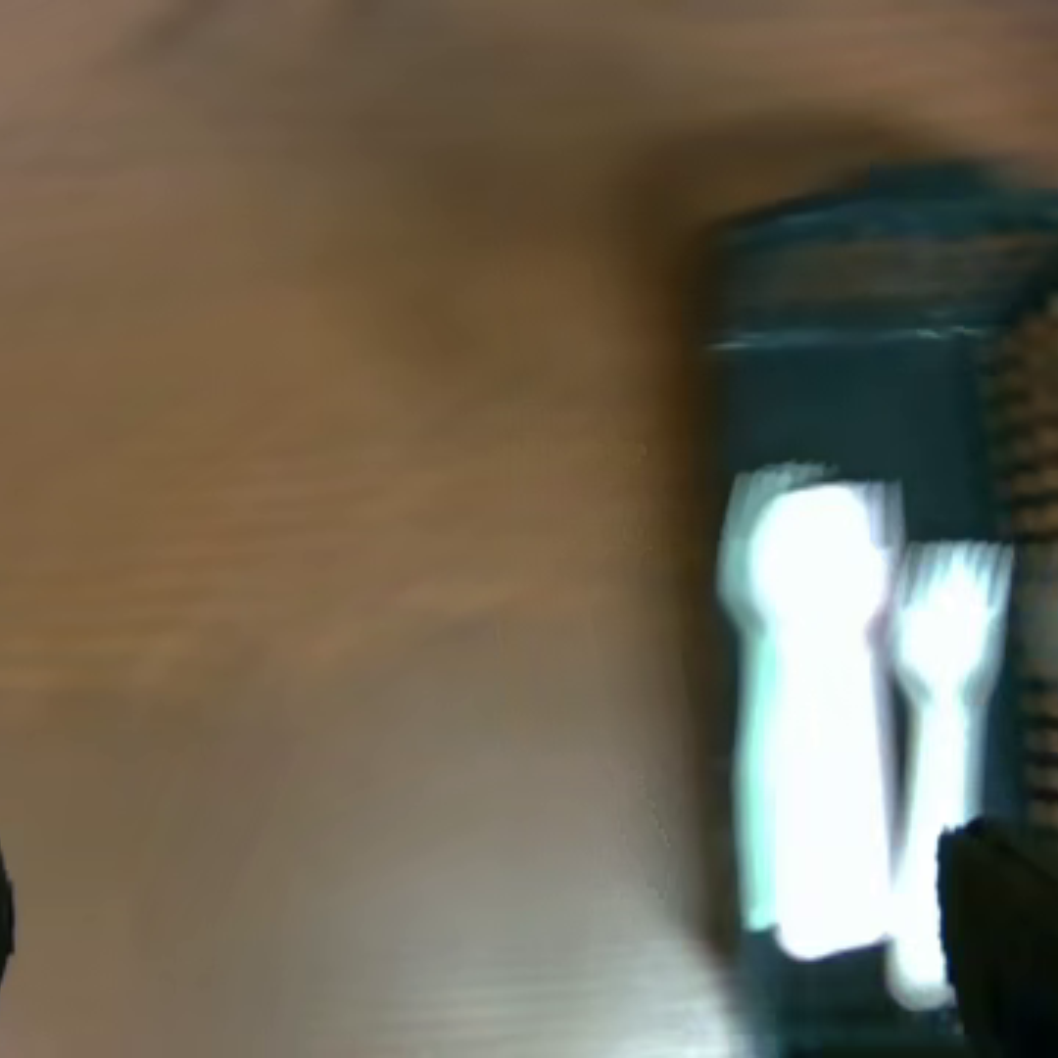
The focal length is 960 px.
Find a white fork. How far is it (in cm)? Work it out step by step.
Pixel: (953, 577)
Edges: (903, 1002), (959, 544)
Apparent span = √((959 - 903)² + (1002 - 544)²) = 461 px
Actual span ≈ 16.3 cm
Depth = focal length · actual span / apparent span = 960 · 16.3 / 461 = 33.9 cm
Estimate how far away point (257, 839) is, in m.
0.35
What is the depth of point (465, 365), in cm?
36.9
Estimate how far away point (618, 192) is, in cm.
37.3
